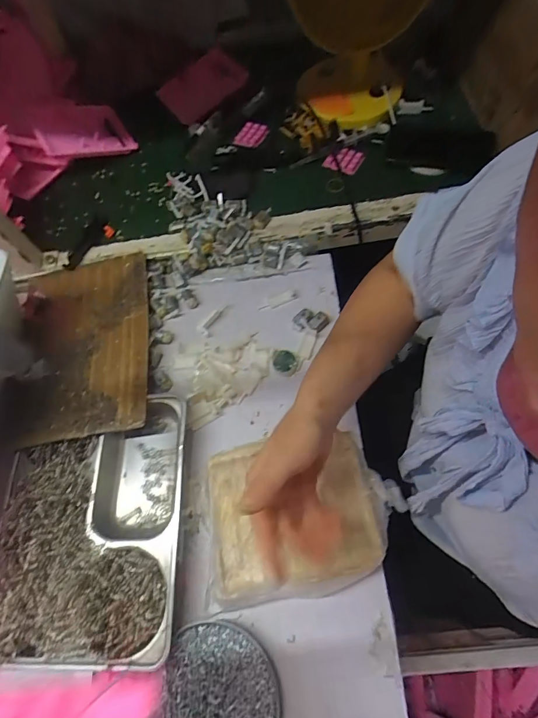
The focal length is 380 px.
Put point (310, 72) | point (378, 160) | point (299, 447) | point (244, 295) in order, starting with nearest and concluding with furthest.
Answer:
1. point (299, 447)
2. point (244, 295)
3. point (378, 160)
4. point (310, 72)

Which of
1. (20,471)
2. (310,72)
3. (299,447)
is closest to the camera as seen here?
(299,447)

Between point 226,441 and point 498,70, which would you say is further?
point 498,70

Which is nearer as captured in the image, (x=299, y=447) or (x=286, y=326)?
(x=299, y=447)

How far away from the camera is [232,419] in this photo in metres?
0.51

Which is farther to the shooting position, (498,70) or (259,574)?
(498,70)

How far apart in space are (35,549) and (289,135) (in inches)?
29.32

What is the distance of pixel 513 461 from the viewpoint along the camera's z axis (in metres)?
0.27

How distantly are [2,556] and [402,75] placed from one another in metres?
0.96

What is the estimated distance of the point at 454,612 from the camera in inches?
26.20

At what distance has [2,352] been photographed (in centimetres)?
33.1

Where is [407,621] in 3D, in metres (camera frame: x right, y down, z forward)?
(0.246, 0.467, 0.679)

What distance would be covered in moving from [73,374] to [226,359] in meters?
0.21

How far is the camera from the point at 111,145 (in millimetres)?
734

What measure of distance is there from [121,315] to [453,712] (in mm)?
960

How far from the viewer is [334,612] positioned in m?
0.41

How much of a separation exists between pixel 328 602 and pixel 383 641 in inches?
2.47

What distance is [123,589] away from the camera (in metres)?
0.40

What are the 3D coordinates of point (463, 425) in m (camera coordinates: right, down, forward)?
(0.154, 0.053, 0.303)

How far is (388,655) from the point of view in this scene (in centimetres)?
38.7

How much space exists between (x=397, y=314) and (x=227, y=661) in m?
0.40

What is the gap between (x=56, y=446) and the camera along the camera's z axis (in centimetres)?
48.0

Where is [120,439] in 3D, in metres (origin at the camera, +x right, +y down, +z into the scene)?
(-0.203, 0.109, 0.522)
